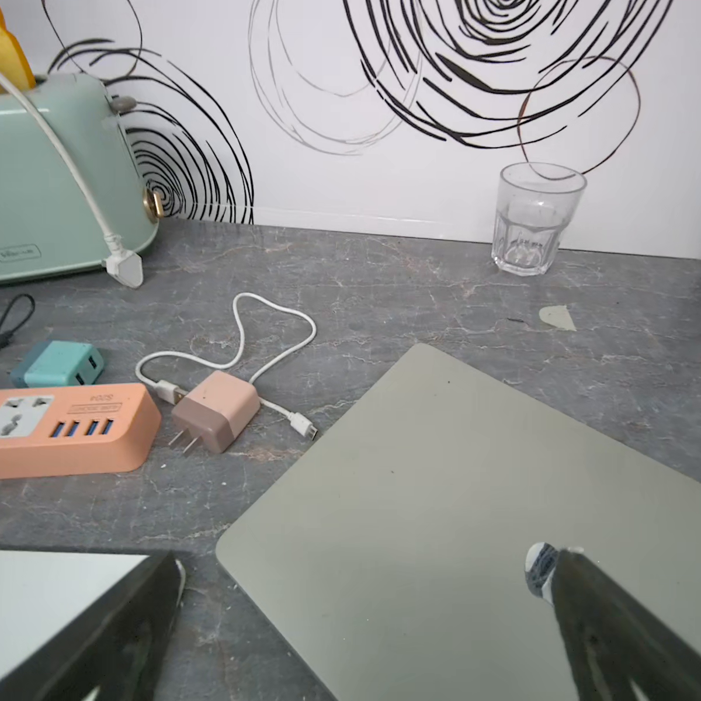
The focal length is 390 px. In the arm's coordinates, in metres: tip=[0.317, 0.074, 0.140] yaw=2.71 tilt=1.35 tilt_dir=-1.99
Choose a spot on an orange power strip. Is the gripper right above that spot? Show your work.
Orange power strip: at (41, 431)
Spot straight below the gripper: (381, 699)
Offset right in the picture ≈ -0.216 m
Offset up in the picture ≈ 0.120 m
Picture right, in the arm's axes = (cos(yaw), sin(yaw)) = (cos(2.71), sin(2.71)) = (-0.908, 0.418)
Picture up, in the arm's axes = (-sin(yaw), cos(yaw)) = (-0.418, -0.908)
Move = offset right × picture right + offset up × picture up = -0.216 × (-0.908, 0.418) + 0.120 × (-0.418, -0.908) = (0.146, -0.199) m
New position = tip + move = (0.317, 0.074) + (0.146, -0.199) = (0.463, -0.125) m
Length of the move = √(0.146² + (-0.199)²) = 0.247 m
Lined up (within 0.02 m)? 0.247 ≥ 0.02, so no
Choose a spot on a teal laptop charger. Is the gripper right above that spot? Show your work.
Teal laptop charger: at (60, 363)
Spot straight below the gripper: (381, 699)
Offset right in the picture ≈ -0.243 m
Offset up in the picture ≈ 0.183 m
Picture right, in the arm's axes = (cos(yaw), sin(yaw)) = (cos(2.71), sin(2.71)) = (-0.908, 0.418)
Picture up, in the arm's axes = (-sin(yaw), cos(yaw)) = (-0.418, -0.908)
Move = offset right × picture right + offset up × picture up = -0.243 × (-0.908, 0.418) + 0.183 × (-0.418, -0.908) = (0.144, -0.268) m
New position = tip + move = (0.317, 0.074) + (0.144, -0.268) = (0.461, -0.194) m
Length of the move = √(0.144² + (-0.268)²) = 0.304 m
Lined up (within 0.02 m)? 0.304 ≥ 0.02, so no
